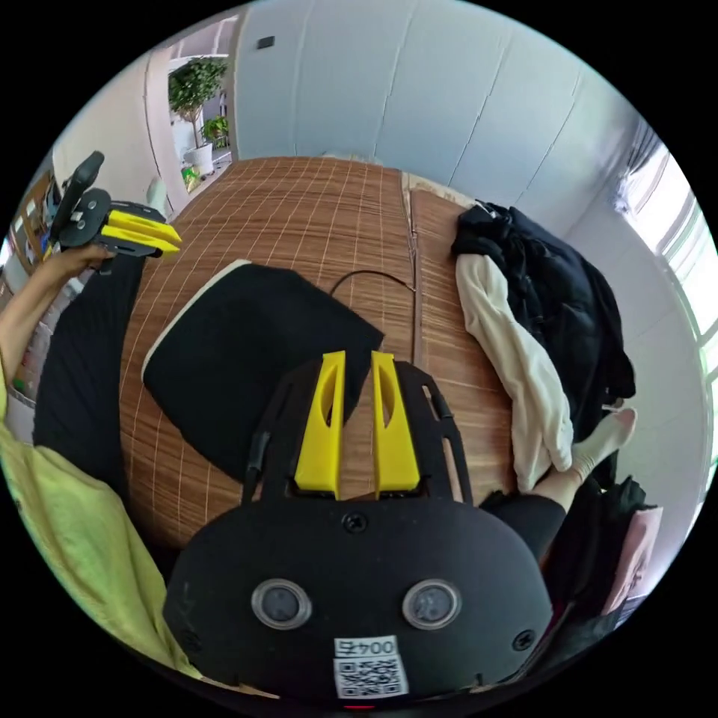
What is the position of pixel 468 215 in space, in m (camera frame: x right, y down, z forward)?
(0.394, -0.548, 0.588)

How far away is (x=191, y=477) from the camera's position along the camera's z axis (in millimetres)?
250

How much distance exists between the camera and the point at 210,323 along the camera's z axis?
0.318 m

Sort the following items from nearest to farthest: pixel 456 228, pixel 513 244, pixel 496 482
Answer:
pixel 496 482 < pixel 513 244 < pixel 456 228

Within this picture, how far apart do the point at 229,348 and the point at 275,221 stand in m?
0.395

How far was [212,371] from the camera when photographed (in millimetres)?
305

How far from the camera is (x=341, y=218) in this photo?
0.506 meters

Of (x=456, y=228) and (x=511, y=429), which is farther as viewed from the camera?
(x=456, y=228)

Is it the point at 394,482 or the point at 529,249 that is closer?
the point at 394,482

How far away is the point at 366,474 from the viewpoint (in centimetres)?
30.2

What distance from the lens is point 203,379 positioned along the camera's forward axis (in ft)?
0.976

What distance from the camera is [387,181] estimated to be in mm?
638

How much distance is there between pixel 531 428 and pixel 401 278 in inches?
16.72

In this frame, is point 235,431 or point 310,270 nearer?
point 235,431

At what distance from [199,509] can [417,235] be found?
813mm

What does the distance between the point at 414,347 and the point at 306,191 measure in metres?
0.642

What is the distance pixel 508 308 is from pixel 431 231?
354 mm

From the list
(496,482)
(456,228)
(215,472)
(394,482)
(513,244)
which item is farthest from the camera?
(456,228)

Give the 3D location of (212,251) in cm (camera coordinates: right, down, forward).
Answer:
(-37.4, -28.8, 40.2)

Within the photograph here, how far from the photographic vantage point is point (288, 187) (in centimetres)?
54.4

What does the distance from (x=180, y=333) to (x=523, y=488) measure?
29.34 inches

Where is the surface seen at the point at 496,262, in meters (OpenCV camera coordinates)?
(0.343, -0.261, 0.423)

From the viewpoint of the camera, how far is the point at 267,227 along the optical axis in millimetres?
455
